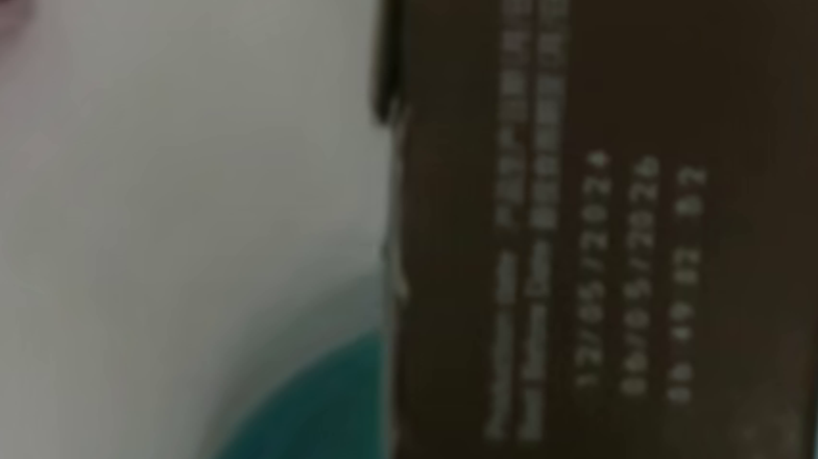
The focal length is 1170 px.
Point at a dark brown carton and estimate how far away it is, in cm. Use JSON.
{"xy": [615, 110], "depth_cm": 8.4}
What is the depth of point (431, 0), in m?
0.082
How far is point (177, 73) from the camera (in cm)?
27.3
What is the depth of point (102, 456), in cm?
30.8
